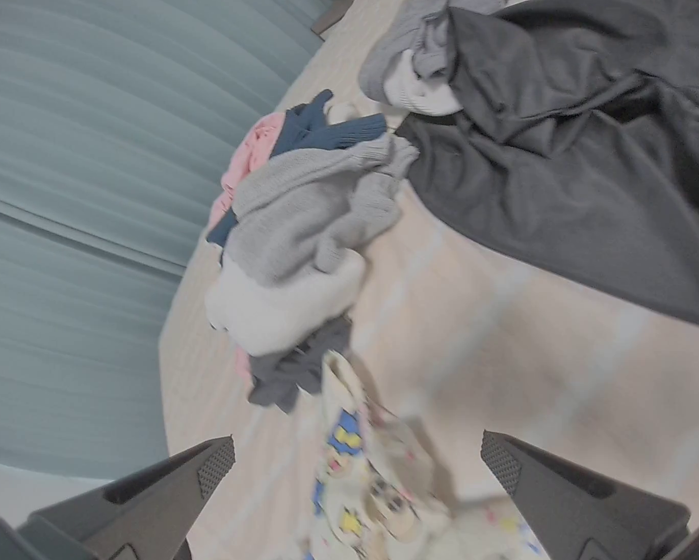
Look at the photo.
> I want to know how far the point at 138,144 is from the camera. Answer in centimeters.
about 84.3 cm
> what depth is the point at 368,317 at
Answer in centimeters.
about 23.8 cm
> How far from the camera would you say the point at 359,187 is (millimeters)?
about 252 mm
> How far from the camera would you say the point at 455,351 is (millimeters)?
about 173 mm
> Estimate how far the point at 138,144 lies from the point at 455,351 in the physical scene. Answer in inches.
about 51.3 in
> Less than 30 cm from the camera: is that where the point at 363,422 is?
yep
